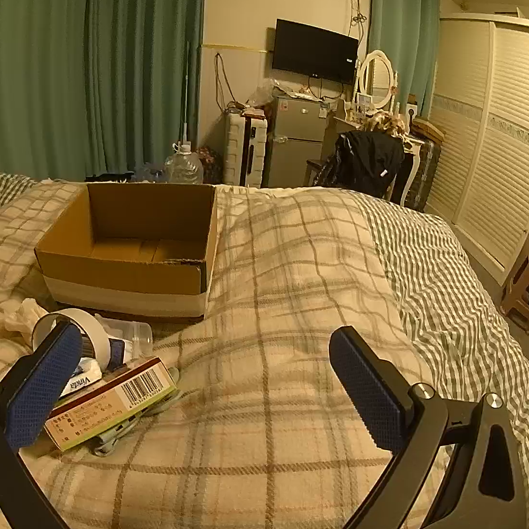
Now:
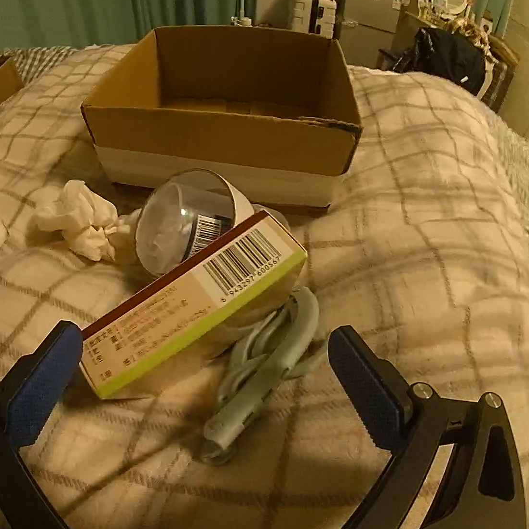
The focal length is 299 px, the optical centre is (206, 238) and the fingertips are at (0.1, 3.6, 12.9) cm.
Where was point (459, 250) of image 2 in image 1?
[284, 333]
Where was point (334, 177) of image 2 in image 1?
[197, 295]
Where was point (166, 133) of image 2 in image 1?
[86, 273]
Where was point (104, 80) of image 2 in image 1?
[50, 227]
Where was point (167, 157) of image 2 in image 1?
[90, 287]
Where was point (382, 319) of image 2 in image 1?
[209, 381]
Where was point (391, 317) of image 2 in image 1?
[216, 379]
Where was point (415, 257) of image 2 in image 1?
[244, 343]
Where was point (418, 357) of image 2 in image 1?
[225, 400]
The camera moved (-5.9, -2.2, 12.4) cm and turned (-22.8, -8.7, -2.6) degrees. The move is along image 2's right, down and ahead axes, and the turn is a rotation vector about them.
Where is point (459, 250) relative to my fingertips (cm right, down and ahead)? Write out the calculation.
In image 1: (284, 333)
Lens distortion: too large to triangulate
Estimated depth ≈ 15.2 cm
Right of the camera ≈ 17.6 cm
Down from the camera ≈ 0.8 cm
From the fingertips = (right, down, depth) - fingertips = (17.6, 0.8, 15.2) - (0.1, 3.6, 12.9) = (17.5, -2.8, 2.3) cm
Would closing now pinch that exact spot? no
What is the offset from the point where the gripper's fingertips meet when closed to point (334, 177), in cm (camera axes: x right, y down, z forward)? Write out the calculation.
In image 1: (197, 295)
Lens distortion: too large to triangulate
Estimated depth ≈ 21.5 cm
Right of the camera ≈ 10.0 cm
Down from the camera ≈ -4.8 cm
From the fingertips = (right, down, depth) - fingertips = (10.0, -4.8, 21.5) - (0.1, 3.6, 12.9) = (9.9, -8.4, 8.6) cm
Would closing now pinch that exact spot? no
